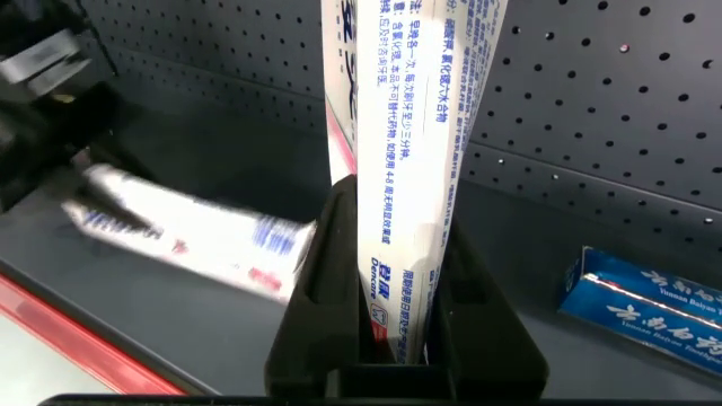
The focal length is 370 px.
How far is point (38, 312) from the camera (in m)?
0.338
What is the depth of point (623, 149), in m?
0.329
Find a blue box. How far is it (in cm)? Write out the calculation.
Location: (648, 299)
Edge pixels: (639, 342), (665, 275)
Apparent size = sqrt((665 - 639)^2 + (342 - 275)^2) = 72 px
Real size: about 5.6 cm
Distance from the camera = focal length * real size / apparent size = 370 * 5.6 / 72 = 28.8 cm
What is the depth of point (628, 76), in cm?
29.3
